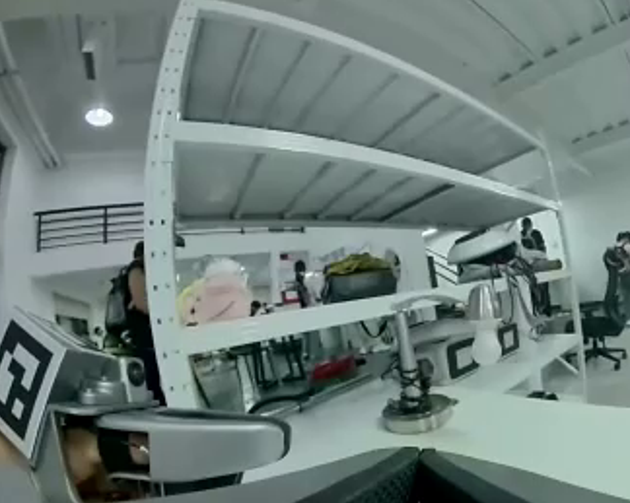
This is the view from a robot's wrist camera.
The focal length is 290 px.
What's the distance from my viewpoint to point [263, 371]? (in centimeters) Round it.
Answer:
Depth: 348 centimeters.
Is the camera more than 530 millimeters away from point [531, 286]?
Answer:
Yes
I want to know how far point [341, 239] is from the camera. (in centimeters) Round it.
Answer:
About 513 centimeters.
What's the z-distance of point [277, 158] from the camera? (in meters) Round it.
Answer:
Looks like 0.81 meters.
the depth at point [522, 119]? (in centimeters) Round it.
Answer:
274 centimeters or so.
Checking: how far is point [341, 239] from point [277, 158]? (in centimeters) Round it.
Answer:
~435 centimeters
